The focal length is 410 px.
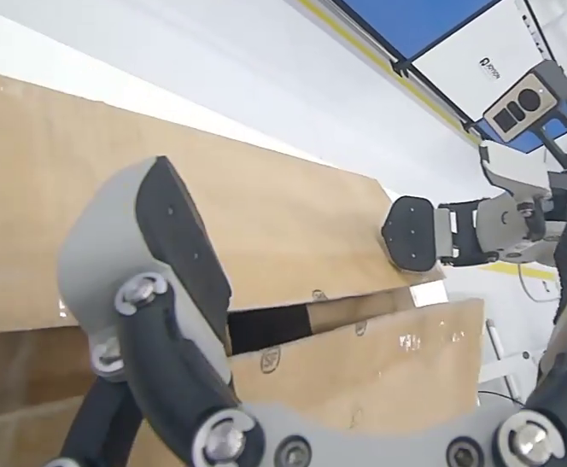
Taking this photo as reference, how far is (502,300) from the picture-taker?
265.4 cm

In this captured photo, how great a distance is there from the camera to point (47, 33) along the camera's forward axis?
1151mm

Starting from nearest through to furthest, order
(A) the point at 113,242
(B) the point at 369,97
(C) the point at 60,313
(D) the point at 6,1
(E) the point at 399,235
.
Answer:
(A) the point at 113,242 → (C) the point at 60,313 → (E) the point at 399,235 → (D) the point at 6,1 → (B) the point at 369,97

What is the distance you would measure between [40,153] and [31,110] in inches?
0.82

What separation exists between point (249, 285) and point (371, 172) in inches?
79.83

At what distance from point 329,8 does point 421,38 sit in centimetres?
82.8

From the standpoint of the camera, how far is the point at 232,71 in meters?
1.649

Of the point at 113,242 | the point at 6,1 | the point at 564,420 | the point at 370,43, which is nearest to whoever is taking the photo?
the point at 564,420

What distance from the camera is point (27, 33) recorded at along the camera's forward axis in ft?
1.268

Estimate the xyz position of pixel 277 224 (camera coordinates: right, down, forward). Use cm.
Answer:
(-0.3, -0.5, 25.9)

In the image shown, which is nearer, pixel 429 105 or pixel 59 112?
pixel 59 112

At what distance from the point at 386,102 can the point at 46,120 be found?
2.765 m

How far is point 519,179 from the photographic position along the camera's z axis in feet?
0.679

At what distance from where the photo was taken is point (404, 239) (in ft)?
0.995

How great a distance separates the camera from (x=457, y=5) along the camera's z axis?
260.5cm

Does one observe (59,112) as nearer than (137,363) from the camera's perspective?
No

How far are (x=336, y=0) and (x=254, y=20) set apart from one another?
36.86 inches

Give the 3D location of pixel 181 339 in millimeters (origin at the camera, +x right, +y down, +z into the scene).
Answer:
(-18, 18, 81)

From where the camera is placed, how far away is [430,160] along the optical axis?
2.918m

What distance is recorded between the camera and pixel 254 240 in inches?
9.44

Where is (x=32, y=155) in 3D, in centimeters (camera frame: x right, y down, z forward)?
(-9.9, -3.2, 18.2)

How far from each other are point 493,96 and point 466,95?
1.094 ft

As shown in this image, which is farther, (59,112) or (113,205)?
(59,112)
